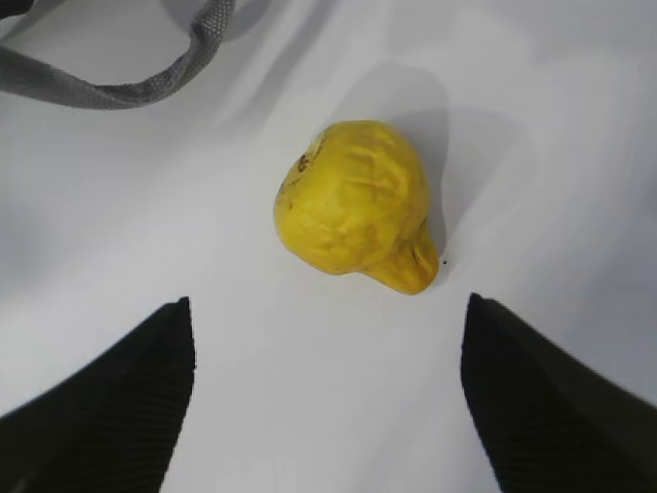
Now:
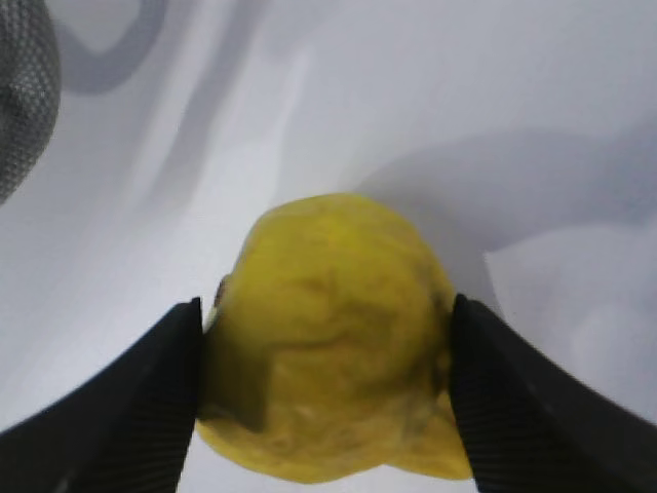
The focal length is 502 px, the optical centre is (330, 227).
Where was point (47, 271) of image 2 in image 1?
[150, 159]
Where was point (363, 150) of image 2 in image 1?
[377, 105]
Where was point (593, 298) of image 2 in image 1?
[495, 204]
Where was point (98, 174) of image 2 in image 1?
[201, 98]
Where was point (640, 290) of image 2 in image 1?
[520, 201]
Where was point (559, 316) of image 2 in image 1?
[476, 213]
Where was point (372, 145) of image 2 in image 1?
[383, 102]
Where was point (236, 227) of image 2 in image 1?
[290, 143]
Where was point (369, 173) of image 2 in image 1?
[378, 118]
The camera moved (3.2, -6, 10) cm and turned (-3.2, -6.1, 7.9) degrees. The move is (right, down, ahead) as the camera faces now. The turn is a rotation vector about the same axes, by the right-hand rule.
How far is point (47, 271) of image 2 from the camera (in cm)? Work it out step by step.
Match in image 1: (150, 159)
Lens distortion: small
Without the rotation = (150, 159) rotated by (3.2, 6.1, -7.9) degrees = (198, 154)
Parallax in x = 198 - 47 = 151 px
Pixels from centre = 198 - 330 = -132 px
Depth = (focal length * move right - pixels from centre * move ahead) / parallax = (502 * 3.2 - (-132) * 10) / 151 = (1606.4 - (-1320)) / 151 = 2926.4 / 151 = 19.4 cm
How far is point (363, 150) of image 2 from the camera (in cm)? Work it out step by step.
Match in image 1: (377, 105)
Lens distortion: small
Without the rotation = (377, 105) rotated by (3.2, 6.1, -7.9) degrees = (413, 64)
Parallax in y = 64 - 150 = -86 px
Pixels from centre = 64 - 227 = -163 px
Depth = (focal length * move down - pixels from centre * move ahead) / parallax = (502 * (-6) - (-163) * 10) / (-86) = (-3012 - (-1630)) / (-86) = -1382 / (-86) = 16.1 cm
